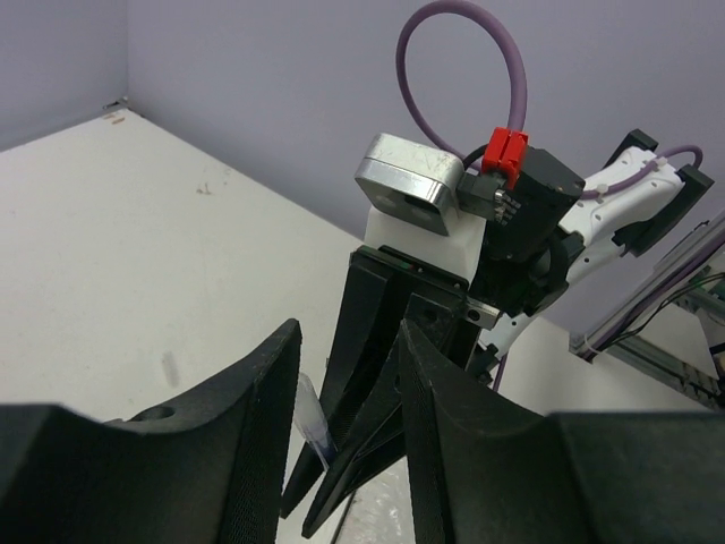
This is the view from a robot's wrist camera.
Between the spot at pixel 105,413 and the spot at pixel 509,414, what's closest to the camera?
The spot at pixel 509,414.
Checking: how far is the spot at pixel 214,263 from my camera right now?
Approximately 0.673 metres.
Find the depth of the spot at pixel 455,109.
Approximately 0.692 metres.
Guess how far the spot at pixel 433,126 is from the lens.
Approximately 0.718 metres.
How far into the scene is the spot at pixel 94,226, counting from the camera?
Approximately 0.641 metres.
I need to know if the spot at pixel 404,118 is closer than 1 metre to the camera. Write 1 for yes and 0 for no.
1
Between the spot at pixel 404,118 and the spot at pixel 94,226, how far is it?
Approximately 0.505 metres.
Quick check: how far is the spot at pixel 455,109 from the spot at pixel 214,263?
Approximately 0.445 metres.
